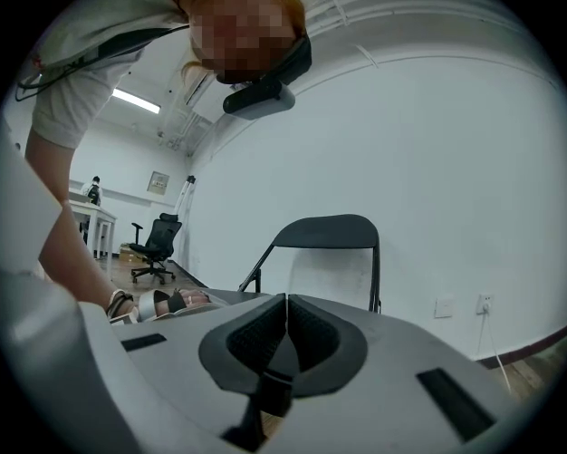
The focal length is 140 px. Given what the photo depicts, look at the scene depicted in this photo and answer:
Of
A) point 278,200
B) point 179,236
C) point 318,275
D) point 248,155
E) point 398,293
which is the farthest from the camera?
point 179,236

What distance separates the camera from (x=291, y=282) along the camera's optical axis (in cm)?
78.0

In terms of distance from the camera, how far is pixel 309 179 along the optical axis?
812 millimetres

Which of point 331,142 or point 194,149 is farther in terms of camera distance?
point 194,149

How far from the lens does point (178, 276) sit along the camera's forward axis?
185.7 centimetres

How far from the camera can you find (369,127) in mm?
602

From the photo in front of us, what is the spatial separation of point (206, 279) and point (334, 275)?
148.0 cm

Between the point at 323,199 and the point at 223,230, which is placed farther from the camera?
the point at 223,230

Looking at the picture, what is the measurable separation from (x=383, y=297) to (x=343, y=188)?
0.57 metres

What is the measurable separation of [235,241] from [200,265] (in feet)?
2.84

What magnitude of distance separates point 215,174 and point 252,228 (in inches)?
45.65

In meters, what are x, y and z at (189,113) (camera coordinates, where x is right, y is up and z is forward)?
(-1.663, 1.984, 1.706)

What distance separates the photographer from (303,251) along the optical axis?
75.9cm

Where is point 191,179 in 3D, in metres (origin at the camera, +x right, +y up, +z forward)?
(-1.623, 0.824, 2.082)

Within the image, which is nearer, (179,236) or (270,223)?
(270,223)

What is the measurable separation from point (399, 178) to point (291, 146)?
0.75 meters

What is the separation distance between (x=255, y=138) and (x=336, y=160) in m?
0.94

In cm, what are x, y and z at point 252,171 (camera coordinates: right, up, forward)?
(-28.5, 50.2, 117.5)

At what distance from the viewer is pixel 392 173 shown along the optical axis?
530mm

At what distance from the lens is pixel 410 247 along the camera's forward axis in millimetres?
456

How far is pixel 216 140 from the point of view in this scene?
187.7 cm

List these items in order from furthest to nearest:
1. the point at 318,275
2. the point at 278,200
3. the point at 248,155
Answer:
the point at 248,155, the point at 278,200, the point at 318,275

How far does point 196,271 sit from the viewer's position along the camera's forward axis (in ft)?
5.56
